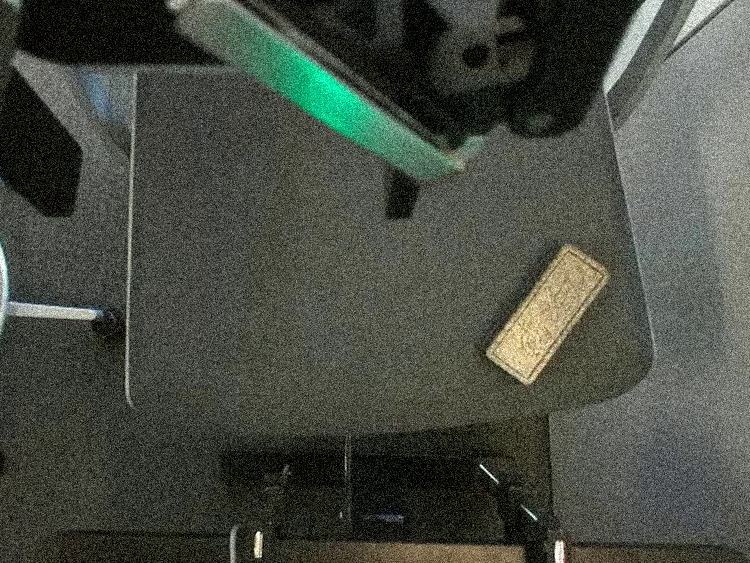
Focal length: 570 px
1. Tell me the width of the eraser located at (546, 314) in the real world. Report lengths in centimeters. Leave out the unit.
4.9
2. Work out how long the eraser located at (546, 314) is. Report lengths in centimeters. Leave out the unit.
12.9
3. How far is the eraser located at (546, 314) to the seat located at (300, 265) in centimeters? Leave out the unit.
22.5
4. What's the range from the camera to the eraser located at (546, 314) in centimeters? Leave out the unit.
50.9
